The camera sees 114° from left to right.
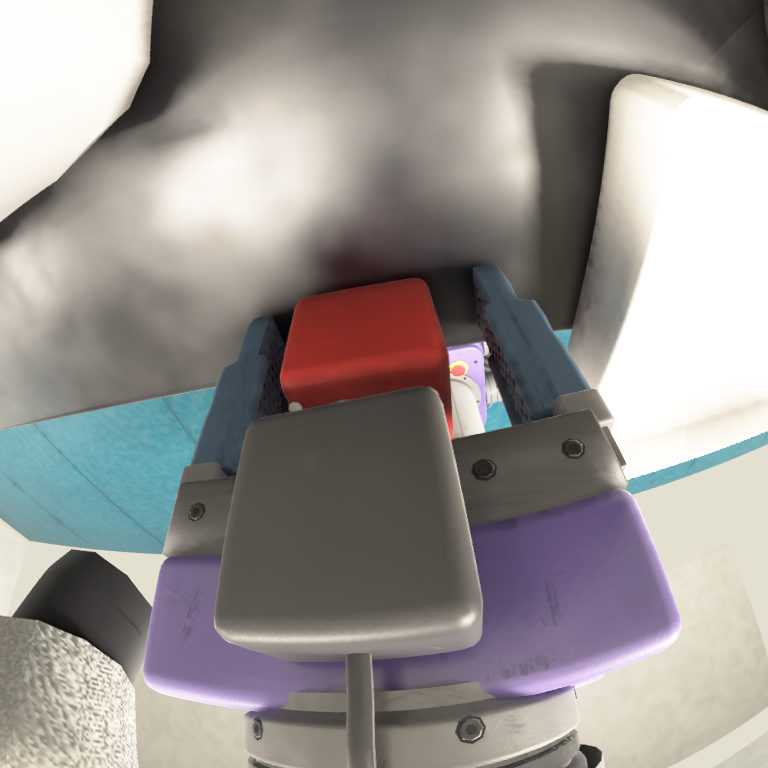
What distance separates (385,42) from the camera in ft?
0.279

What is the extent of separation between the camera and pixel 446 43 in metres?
0.085

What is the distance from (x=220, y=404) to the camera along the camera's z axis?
115mm

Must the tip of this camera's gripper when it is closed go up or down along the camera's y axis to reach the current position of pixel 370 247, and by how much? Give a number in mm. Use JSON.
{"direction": "up", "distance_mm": 23}

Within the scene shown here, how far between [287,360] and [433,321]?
47 mm

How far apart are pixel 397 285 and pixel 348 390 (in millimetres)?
47

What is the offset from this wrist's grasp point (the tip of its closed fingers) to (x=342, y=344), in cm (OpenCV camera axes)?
(-1.0, 1.5, -3.9)

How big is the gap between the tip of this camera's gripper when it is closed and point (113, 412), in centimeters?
179.8

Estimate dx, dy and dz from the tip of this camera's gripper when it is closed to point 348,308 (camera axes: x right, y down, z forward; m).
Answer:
(-0.009, 0.001, -0.024)

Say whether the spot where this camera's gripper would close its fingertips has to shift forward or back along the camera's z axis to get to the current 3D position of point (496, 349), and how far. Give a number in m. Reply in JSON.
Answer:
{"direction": "back", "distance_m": 0.025}

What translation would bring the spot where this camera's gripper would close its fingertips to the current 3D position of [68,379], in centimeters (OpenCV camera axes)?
(-17.2, 2.5, 0.9)

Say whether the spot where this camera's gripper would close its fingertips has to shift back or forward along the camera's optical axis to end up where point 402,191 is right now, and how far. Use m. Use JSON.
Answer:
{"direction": "back", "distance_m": 0.035}

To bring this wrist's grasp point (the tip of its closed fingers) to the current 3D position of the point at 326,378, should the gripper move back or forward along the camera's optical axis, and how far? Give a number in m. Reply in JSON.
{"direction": "back", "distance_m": 0.045}

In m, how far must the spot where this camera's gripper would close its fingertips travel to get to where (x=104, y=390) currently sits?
0.153

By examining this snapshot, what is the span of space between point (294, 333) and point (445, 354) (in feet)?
0.168

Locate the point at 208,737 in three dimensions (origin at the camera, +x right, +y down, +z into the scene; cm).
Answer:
(-281.2, 566.4, 388.0)

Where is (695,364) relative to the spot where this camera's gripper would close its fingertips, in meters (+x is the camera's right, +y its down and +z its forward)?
(0.198, 0.015, 0.031)

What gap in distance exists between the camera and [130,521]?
2.192 meters

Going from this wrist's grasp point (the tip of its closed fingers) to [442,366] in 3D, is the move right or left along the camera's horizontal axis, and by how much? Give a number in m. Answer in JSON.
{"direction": "right", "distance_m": 0.020}

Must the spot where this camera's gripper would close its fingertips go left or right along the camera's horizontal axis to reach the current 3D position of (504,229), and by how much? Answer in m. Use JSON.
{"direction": "right", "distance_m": 0.048}
